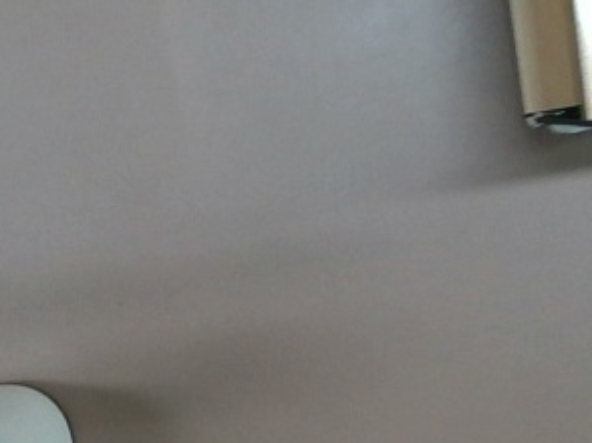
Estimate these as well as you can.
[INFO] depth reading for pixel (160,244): 25.7 inches
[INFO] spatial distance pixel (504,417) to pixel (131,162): 15.0 inches
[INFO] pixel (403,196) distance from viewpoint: 25.2 inches
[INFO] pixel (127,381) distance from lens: 26.5 inches
